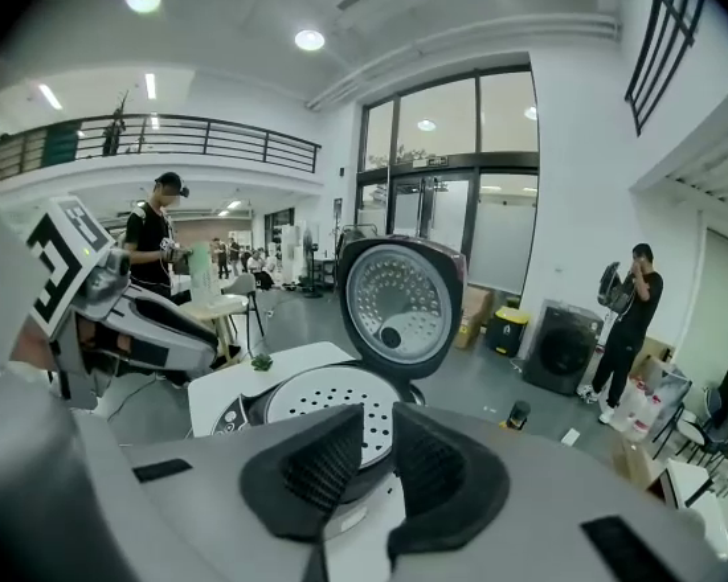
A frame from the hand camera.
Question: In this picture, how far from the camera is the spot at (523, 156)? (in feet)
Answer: About 6.6 feet from the camera.

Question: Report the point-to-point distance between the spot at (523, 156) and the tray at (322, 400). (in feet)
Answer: Close to 11.5 feet.

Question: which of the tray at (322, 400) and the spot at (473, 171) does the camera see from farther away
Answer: My answer is the spot at (473, 171).

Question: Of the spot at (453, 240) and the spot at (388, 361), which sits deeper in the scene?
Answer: The spot at (453, 240).

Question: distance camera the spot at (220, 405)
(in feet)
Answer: The spot at (220, 405) sits about 1.4 feet away.

